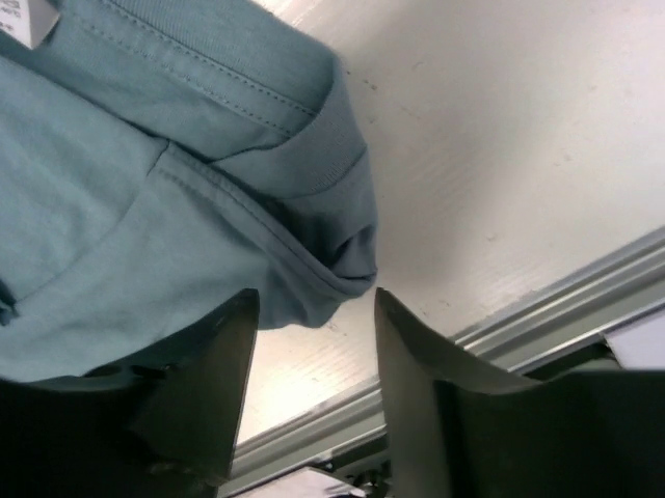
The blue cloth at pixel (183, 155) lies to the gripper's left.
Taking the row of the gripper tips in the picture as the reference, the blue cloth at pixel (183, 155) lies above it.
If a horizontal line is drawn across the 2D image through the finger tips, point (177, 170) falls above it.
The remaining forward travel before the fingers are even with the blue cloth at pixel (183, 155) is 3 cm.
